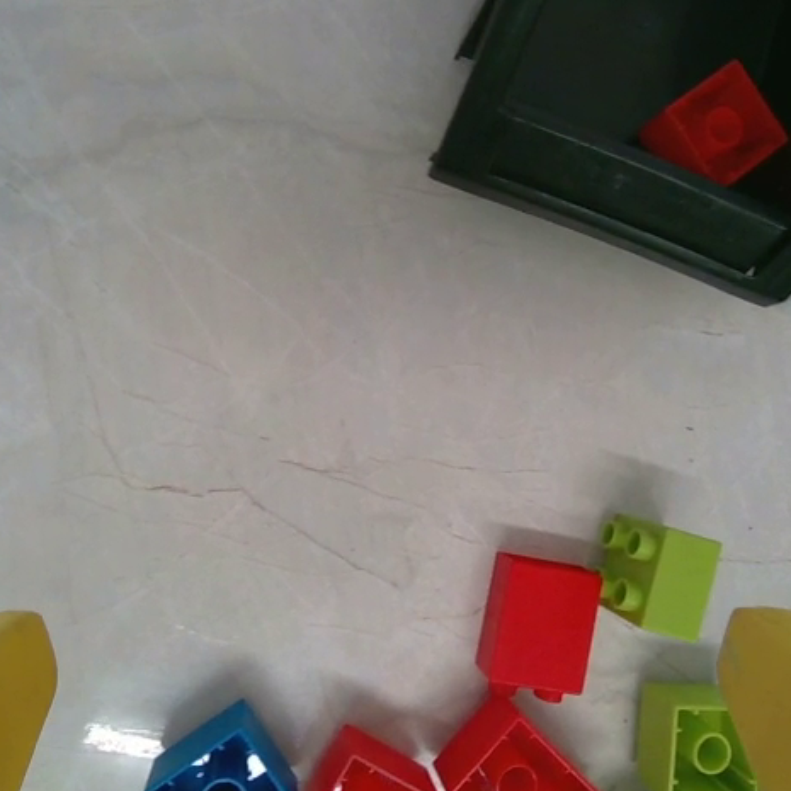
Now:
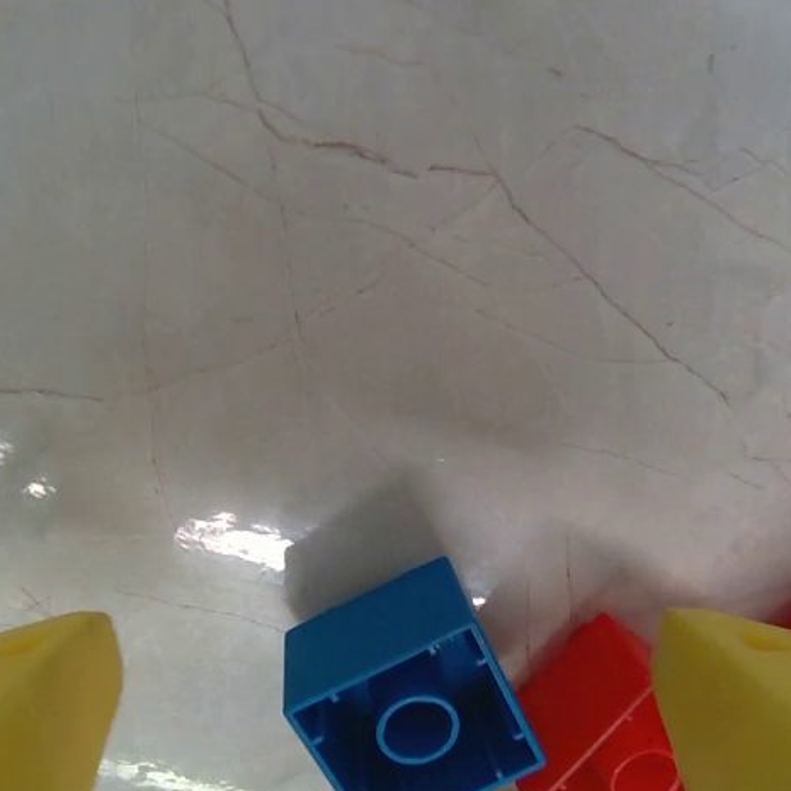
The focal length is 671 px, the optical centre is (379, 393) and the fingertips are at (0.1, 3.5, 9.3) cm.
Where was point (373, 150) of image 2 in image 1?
[179, 487]
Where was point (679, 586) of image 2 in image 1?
[399, 702]
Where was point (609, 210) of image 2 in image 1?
[305, 497]
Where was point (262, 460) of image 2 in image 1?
[136, 655]
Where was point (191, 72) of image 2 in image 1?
[87, 465]
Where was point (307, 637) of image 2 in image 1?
[163, 755]
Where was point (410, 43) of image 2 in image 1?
[190, 436]
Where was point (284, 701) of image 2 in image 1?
[144, 788]
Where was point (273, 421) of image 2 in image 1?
[140, 632]
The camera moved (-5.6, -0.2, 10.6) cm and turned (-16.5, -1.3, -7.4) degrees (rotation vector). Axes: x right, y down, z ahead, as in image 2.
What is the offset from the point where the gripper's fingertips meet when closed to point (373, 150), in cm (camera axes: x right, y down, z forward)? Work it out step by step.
Same point in image 1: (179, 487)
Lens distortion: small
With the camera's turn undone = (179, 487) rotated by (16.5, 1.3, 7.4) degrees = (196, 267)
Shift in x = 196 - 373 = -177 px
Pixels from centre = 196 - 379 = -183 px
Depth = (focal length * move right - pixels from centre * move ahead) / shift = (671 * (-5.6) - (-183) * 10.6) / (-177) = (-3757.6 - (-1939.8)) / (-177) = -1817.8 / (-177) = 10.3 cm
Right of the camera = (x - centre x) * depth / focal length = (373 - 379) * 10.3 / 671 = -0.1 cm
Down from the camera = (y - centre y) * depth / focal length = (150 - 393) * 10.3 / 671 = -3.7 cm
Offset = (right, down, depth) - fingertips = (-0.1, -3.7, 10.3) - (0.1, 3.5, 9.3) = (-0.2, -7.2, 1.0) cm
If I closed now, would that point be between the fingertips? no
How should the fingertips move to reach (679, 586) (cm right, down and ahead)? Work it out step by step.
Same point in image 1: (399, 702)
Lens distortion: small
With the camera's turn undone = (399, 702) rotated by (16.5, 1.3, 7.4) degrees = (387, 491)
Shift in x = 387 - 679 = -292 px
Pixels from centre = 387 - 379 = 8 px
Depth = (focal length * move right - pixels from centre * move ahead) / shift = (671 * (-5.6) - 8 * 10.6) / (-292) = (-3757.6 - 84.8) / (-292) = -3842.4 / (-292) = 13.2 cm
Right of the camera = (x - centre x) * depth / focal length = (679 - 379) * 13.2 / 671 = 5.9 cm
Down from the camera = (y - centre y) * depth / focal length = (586 - 393) * 13.2 / 671 = 3.8 cm
Offset = (right, down, depth) - fingertips = (5.9, 3.8, 13.2) - (0.1, 3.5, 9.3) = (5.8, 0.3, 3.9) cm
If I closed now, would that point be between the fingertips? no
